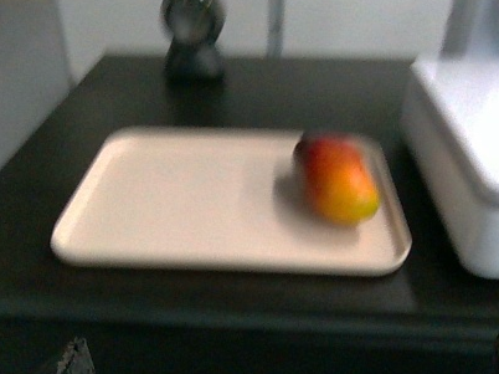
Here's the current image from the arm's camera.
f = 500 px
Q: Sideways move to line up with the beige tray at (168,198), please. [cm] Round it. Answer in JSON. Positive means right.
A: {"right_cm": -8}
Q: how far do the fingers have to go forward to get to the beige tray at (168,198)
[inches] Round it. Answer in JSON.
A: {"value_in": 15}
